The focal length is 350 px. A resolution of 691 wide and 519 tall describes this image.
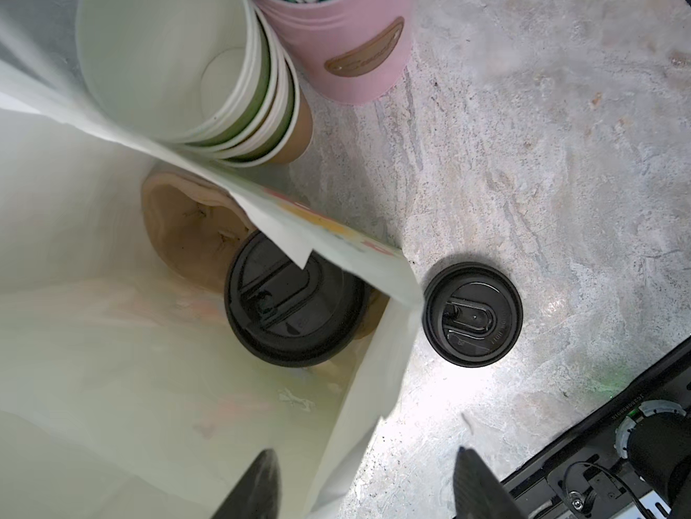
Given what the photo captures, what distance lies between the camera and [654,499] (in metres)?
0.261

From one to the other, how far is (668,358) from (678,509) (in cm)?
13.9

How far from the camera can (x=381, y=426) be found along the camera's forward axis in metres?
0.355

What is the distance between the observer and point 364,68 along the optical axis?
0.252 meters

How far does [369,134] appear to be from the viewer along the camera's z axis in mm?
329

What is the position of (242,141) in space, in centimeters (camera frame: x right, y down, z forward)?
(-6.0, -6.6, 21.6)

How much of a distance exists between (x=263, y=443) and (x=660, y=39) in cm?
41.4

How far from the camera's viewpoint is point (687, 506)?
0.206 meters

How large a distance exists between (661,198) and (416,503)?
1.170 ft

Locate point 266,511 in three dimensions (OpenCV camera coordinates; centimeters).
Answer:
(-1.8, 5.5, 8.3)

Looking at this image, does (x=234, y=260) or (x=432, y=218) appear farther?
(x=432, y=218)

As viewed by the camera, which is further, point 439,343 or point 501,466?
point 501,466

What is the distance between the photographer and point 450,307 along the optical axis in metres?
0.310

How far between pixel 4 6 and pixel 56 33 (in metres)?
0.059

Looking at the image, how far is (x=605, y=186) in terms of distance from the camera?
29.9cm

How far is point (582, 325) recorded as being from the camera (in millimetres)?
314

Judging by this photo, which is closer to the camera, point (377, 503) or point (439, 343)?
point (439, 343)

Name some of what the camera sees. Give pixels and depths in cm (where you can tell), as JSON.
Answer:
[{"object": "bag stand stacked lidless cups", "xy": [175, 50]}, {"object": "pink cup", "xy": [339, 39], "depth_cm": 20.7}, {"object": "brown carrier", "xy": [186, 224]}, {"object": "loose black lid", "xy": [472, 314], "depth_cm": 30.4}]
